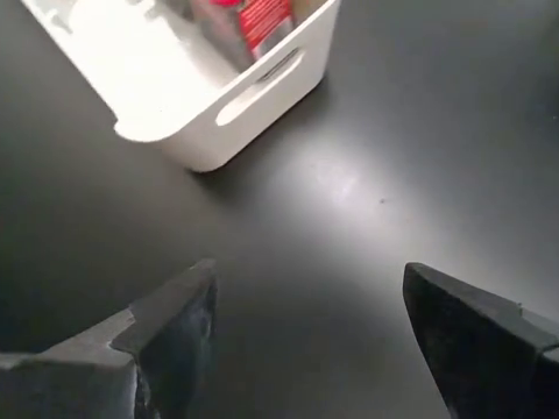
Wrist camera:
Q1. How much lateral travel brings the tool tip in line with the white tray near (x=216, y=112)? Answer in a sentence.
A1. The lateral shift required before the jaws line up with the white tray near (x=216, y=112) is 4 centimetres left.

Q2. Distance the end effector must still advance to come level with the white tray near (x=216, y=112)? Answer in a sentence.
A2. Looking down the gripper's axis, the fingertips are behind the white tray near (x=216, y=112) by 9 centimetres.

